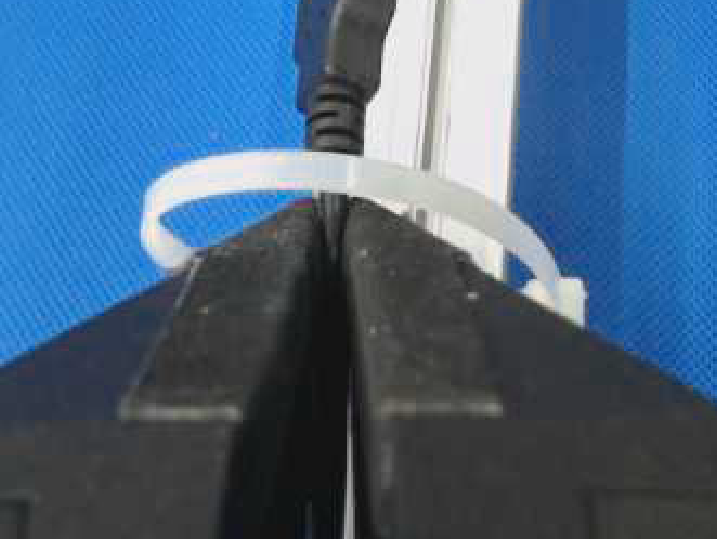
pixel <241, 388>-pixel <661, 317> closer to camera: Pixel <241, 388>
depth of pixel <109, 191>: 236 millimeters
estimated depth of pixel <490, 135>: 212 millimeters
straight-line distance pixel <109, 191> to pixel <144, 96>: 19 millimeters
